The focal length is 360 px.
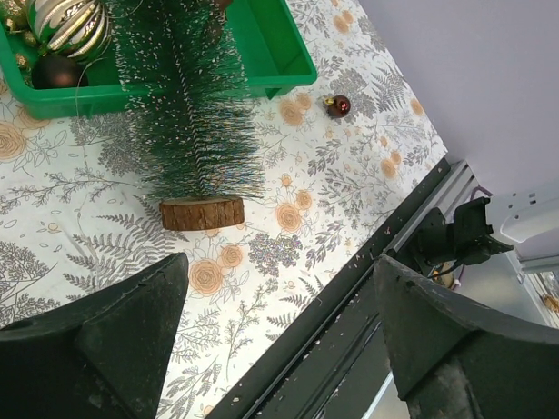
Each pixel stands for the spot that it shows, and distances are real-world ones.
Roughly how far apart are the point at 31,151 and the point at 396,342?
0.373 metres

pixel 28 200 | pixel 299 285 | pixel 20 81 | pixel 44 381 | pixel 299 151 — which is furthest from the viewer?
pixel 299 151

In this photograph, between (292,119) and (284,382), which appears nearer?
(284,382)

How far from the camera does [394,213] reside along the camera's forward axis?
63.4 centimetres

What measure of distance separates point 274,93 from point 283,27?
0.105 metres

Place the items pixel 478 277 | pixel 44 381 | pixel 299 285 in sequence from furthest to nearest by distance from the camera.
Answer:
pixel 478 277
pixel 299 285
pixel 44 381

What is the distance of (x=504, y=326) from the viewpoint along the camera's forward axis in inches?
2.87

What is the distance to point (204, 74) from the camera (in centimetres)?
36.7

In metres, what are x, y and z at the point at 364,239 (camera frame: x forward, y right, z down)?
(0.564, 0.136, 0.048)

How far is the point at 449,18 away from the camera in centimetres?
70.3

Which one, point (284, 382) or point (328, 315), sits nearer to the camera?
point (284, 382)

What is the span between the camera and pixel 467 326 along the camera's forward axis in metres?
0.074

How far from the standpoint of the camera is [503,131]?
2.443 feet

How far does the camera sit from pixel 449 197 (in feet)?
2.435

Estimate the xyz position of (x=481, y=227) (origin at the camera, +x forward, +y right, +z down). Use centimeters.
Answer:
(50.9, 29.4, 2.7)

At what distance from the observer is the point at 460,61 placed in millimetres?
728

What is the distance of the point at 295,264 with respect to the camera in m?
0.476

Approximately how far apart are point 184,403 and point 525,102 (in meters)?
0.790

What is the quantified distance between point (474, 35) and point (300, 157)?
46.5cm

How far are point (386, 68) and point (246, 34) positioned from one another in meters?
0.347

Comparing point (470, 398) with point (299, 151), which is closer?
point (470, 398)

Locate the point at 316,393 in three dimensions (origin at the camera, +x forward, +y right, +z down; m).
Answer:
(0.435, 0.046, 0.229)

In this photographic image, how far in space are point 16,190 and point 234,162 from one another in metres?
0.205
